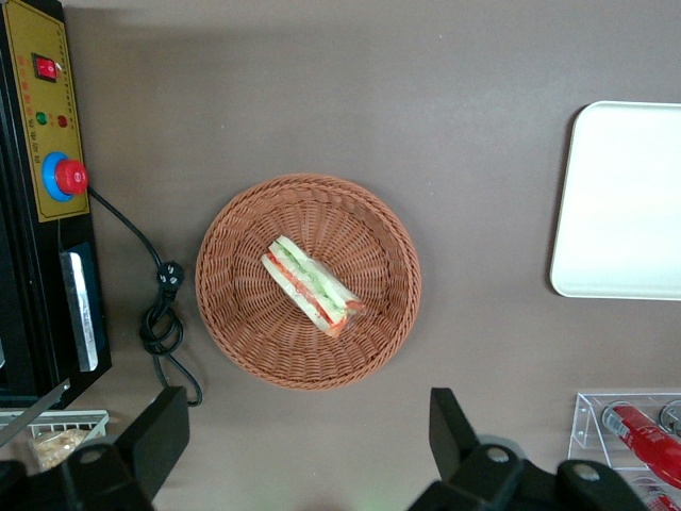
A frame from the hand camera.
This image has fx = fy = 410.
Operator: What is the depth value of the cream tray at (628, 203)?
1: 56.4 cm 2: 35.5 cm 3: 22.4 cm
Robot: 1
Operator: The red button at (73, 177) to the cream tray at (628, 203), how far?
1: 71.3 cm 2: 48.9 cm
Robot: 1
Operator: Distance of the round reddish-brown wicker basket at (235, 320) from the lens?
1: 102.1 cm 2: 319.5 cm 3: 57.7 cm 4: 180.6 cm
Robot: 3
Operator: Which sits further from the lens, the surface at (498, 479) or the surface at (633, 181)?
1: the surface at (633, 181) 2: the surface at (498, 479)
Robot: 1
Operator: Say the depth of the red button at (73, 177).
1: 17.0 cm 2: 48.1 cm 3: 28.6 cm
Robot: 2
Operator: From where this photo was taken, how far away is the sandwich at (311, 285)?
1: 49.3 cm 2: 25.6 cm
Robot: 1
